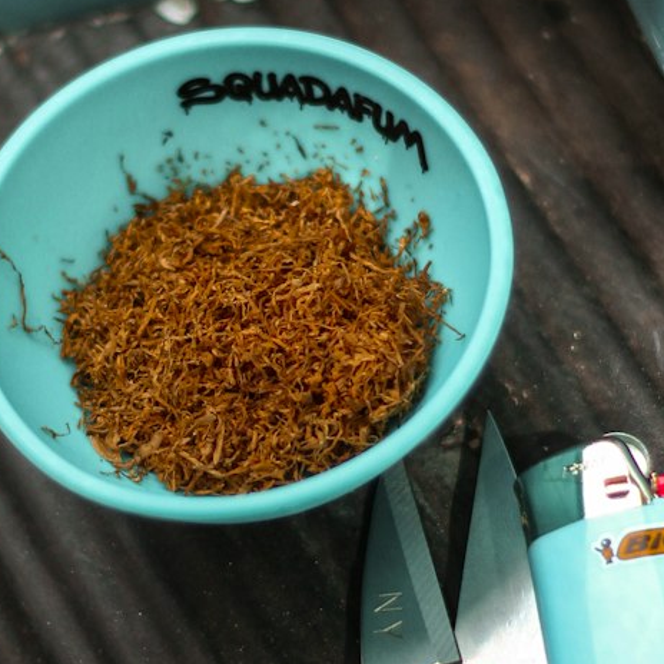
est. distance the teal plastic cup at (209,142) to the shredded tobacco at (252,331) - 1.3 inches
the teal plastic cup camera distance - 13.2 inches
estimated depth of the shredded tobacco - 12.4 inches
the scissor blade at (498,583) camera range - 12.2 inches
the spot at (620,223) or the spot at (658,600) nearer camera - the spot at (658,600)
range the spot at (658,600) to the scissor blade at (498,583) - 0.9 inches
